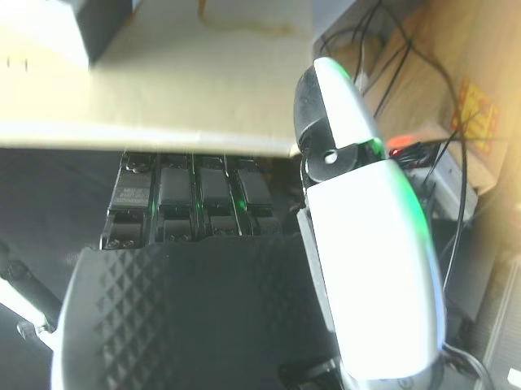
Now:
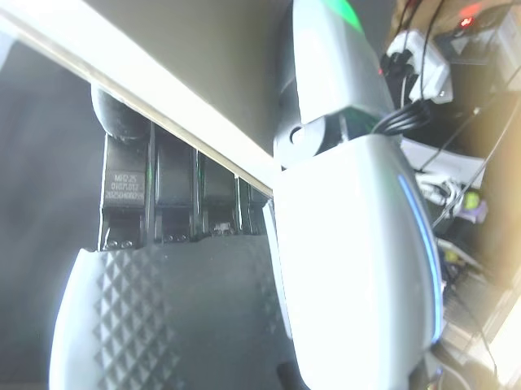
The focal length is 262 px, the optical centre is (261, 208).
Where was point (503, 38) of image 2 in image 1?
[439, 177]
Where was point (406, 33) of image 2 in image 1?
hidden
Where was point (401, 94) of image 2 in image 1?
hidden
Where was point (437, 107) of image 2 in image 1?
hidden
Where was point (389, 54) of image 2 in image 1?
hidden
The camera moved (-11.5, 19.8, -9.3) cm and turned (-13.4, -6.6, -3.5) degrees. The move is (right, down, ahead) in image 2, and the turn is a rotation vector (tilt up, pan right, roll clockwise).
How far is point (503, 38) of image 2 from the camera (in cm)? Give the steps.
Match in image 1: (439, 177)
Lens distortion: too large to triangulate
Depth by eye ≈ 44.8 cm
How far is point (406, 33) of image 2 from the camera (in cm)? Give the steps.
Match in image 1: hidden, so can't triangulate
Depth by eye ≈ 63.0 cm
